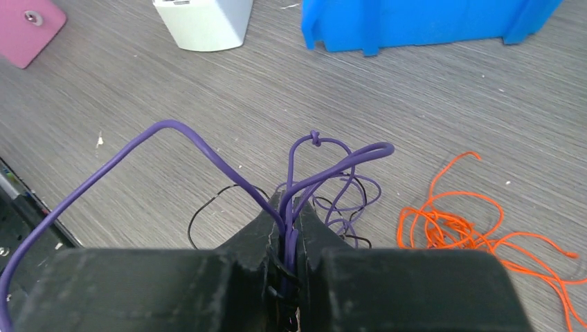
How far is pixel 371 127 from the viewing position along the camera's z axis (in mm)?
299

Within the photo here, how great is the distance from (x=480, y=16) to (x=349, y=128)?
0.156 metres

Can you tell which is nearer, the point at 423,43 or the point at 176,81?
the point at 423,43

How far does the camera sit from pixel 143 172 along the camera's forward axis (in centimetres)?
34.2

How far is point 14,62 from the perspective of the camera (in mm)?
437

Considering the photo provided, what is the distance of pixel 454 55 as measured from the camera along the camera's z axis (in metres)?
0.303

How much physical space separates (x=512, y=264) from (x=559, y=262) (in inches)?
1.30

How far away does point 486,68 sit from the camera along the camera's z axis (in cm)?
29.1

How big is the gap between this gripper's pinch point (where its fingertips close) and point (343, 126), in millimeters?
175

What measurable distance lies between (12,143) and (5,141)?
1.6cm

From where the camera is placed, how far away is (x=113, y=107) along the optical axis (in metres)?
0.385

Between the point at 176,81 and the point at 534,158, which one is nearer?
the point at 534,158

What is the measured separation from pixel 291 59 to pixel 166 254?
1.114 feet

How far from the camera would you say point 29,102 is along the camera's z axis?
425 millimetres

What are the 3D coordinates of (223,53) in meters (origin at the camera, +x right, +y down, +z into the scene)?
(-0.090, -0.142, 0.372)

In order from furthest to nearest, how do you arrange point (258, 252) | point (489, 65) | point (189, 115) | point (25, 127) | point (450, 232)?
point (25, 127)
point (189, 115)
point (489, 65)
point (450, 232)
point (258, 252)

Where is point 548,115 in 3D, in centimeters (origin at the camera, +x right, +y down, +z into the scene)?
(22.7, -4.6, 26.5)

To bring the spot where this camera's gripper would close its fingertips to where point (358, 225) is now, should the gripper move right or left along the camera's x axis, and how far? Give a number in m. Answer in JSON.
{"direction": "right", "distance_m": 0.060}

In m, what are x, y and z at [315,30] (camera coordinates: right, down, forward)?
(0.020, -0.135, 0.295)

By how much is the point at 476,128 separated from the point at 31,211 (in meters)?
0.503

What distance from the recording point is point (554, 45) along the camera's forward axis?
0.283 metres

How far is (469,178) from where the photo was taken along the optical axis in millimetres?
263

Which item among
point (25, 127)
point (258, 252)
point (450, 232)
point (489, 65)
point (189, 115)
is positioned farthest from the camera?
point (25, 127)

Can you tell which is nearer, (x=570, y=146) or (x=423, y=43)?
(x=570, y=146)

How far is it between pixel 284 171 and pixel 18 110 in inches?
16.29

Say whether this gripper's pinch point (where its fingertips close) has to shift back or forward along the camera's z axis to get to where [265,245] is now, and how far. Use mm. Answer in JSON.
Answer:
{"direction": "back", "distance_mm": 66}

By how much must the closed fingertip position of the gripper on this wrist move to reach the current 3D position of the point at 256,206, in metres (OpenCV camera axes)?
(-0.036, 0.023, 0.150)
